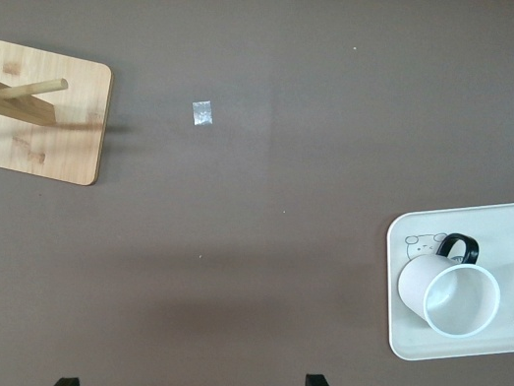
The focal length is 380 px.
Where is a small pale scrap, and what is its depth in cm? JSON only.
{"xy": [203, 112], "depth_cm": 51.0}
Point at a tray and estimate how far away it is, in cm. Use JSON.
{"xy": [408, 345], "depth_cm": 56.0}
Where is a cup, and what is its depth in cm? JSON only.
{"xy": [452, 296], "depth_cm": 55.1}
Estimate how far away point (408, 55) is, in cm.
49.8
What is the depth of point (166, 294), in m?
0.549
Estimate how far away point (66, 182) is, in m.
0.525
